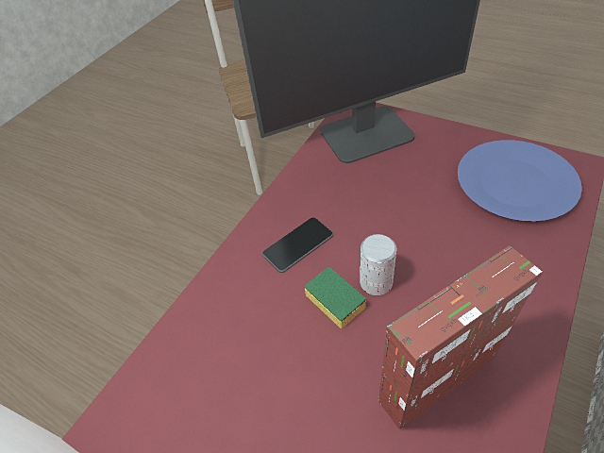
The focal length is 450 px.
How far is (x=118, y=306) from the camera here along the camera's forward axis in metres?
1.80

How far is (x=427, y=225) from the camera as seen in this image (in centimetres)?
100.5

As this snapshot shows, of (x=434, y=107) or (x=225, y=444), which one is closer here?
(x=225, y=444)

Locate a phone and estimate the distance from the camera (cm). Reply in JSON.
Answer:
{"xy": [297, 244], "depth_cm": 99.2}

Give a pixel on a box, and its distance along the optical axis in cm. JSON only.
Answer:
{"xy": [452, 334], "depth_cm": 54.4}

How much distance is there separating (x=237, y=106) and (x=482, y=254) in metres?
1.22

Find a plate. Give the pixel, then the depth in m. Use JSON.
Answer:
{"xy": [519, 180], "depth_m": 1.060}

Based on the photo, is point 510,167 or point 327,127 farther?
point 327,127

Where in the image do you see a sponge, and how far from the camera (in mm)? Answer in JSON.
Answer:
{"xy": [335, 296], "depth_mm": 868}

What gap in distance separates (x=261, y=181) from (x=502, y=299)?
171.1 centimetres

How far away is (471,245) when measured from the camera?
0.96m

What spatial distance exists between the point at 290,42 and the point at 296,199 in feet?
1.16

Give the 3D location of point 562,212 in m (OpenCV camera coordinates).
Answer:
(0.562, -0.029, 0.967)

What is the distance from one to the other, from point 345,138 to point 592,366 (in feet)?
3.69

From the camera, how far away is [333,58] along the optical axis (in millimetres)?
1015

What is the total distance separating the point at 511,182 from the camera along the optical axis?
1.06 meters

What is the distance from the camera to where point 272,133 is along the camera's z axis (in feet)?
3.60

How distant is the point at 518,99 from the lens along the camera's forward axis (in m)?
2.42

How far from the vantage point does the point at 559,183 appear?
3.404 ft

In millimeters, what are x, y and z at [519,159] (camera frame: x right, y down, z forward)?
(534, -163, 1103)

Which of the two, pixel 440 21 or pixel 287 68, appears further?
pixel 440 21
